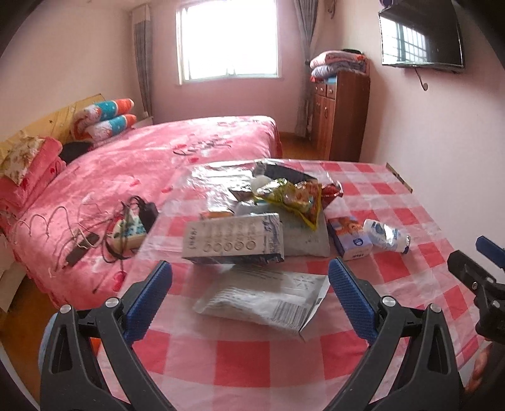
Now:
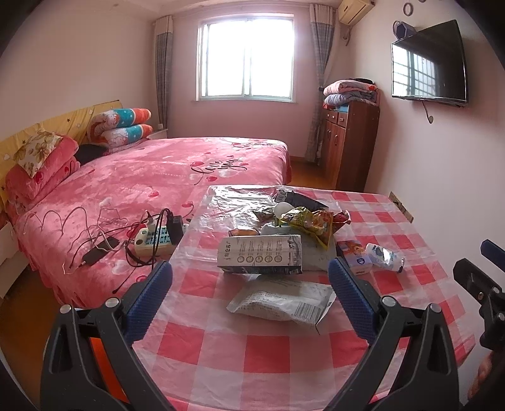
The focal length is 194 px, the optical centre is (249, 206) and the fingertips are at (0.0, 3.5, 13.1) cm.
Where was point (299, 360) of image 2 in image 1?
[281, 372]
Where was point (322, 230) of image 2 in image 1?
[308, 205]
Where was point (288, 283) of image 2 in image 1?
[266, 275]
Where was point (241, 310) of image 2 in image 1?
[209, 311]
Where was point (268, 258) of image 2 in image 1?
[238, 245]
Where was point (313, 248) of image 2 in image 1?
[297, 228]
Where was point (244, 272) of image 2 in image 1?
[215, 262]
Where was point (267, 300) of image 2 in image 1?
[238, 299]
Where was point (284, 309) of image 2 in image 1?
[258, 311]
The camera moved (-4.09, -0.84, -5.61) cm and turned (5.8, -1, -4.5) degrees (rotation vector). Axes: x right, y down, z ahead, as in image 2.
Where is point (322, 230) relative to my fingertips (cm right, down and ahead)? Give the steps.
Match in image 1: (308, 205)
Lens distortion: too large to triangulate
Depth by eye ≈ 31.8 cm
Right of the camera ≈ 12.6 cm
Down from the camera ≈ 4.0 cm
From the fingertips = (right, down, depth) − fingertips = (12.6, 4.0, 31.8) − (0.0, 3.5, 13.1) = (12.6, 0.5, 18.7) cm
Is that point where the fingertips would close? no
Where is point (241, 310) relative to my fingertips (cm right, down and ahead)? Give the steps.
Match in image 1: (209, 311)
Lens distortion: too large to triangulate
Depth by eye ≈ 23.6 cm
Right of the camera ≈ -1.0 cm
Down from the camera ≈ 14.1 cm
From the fingertips = (right, down, depth) − fingertips = (-1.0, 14.1, 23.6) − (0.0, 3.5, 13.1) = (-1.0, 10.6, 10.5) cm
Is that point where the fingertips would close? no
